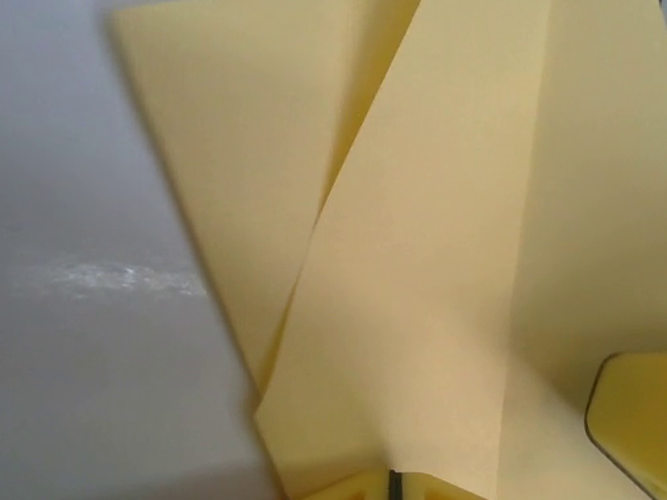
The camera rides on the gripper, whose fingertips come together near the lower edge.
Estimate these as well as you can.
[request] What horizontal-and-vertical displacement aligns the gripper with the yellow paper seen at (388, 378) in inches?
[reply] Just 0.1in to the left and 0.8in up.
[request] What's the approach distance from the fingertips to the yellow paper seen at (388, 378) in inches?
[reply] 0.3in or so.
